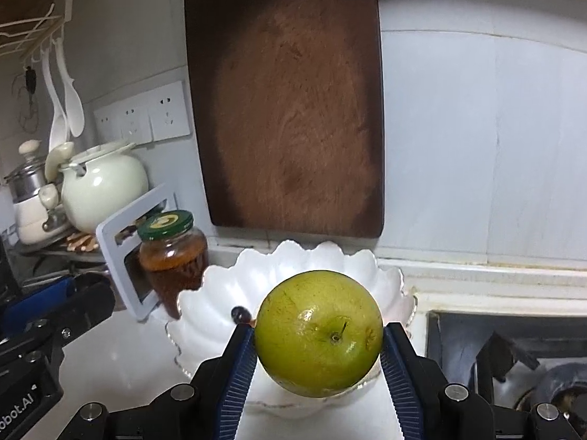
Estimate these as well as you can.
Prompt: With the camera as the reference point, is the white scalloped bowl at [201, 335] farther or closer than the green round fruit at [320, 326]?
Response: farther

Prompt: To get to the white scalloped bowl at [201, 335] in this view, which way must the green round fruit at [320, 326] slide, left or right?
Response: left

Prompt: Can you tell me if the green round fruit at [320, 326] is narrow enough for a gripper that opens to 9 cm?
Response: yes

